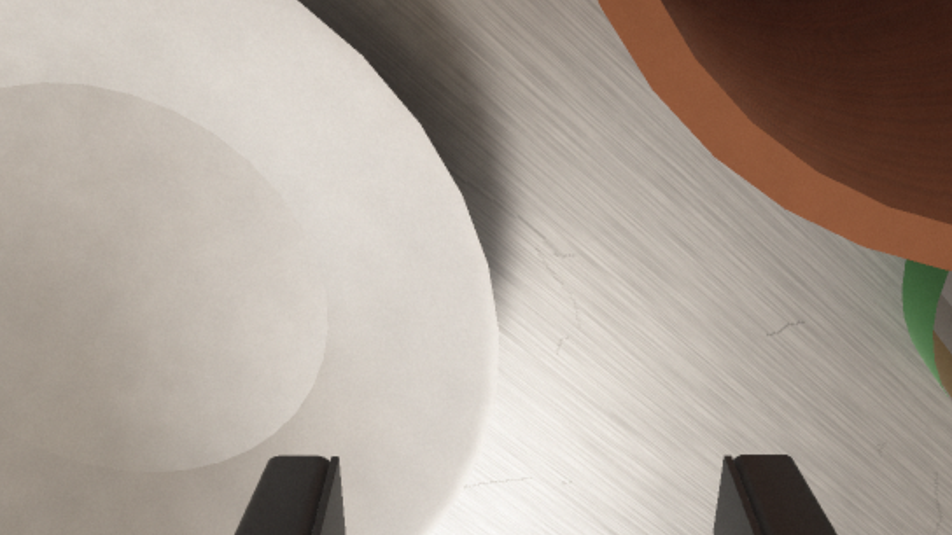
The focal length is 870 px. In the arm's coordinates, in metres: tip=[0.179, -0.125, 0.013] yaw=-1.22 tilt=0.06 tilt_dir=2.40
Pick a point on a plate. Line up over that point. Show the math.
Plate: pixel (144, 264)
Going straight down, the gripper lands at: (535, 219)
Error right in the image ≈ -0.074 m
Error up in the image ≈ -0.009 m
Image right, in the arm's axes = (cos(yaw), sin(yaw)) = (cos(-1.22), sin(-1.22)) = (0.344, -0.939)
Image up, in the arm's axes = (-sin(yaw), cos(yaw)) = (0.939, 0.344)
Move = error right × image right + error up × image up = -0.074 × (0.344, -0.939) + (-0.009) × (0.939, 0.344) = (-0.034, 0.066) m
Target = tip + move = (0.179, -0.125) + (-0.034, 0.066) = (0.145, -0.059) m
Length of the move = √((-0.034)² + 0.066²) = 0.074 m
Lined up already (within 0.02 m)? 0.074 ≥ 0.02, so no
